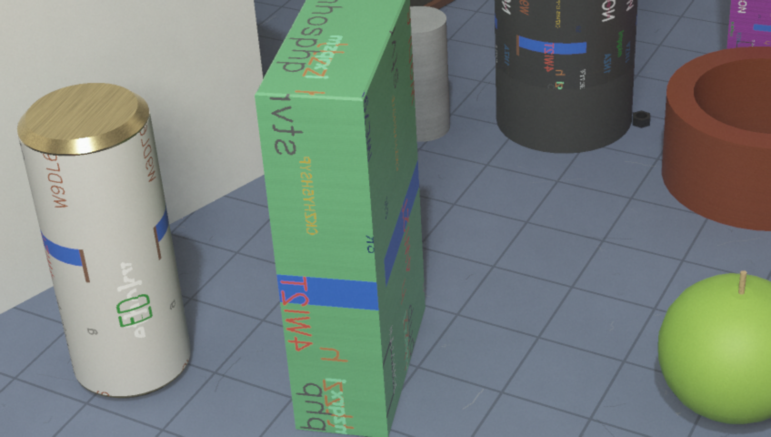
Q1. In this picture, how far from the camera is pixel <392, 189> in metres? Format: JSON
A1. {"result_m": 0.573}

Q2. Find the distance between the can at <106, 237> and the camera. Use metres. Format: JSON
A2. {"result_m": 0.579}

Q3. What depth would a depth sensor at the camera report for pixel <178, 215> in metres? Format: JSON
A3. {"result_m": 0.745}

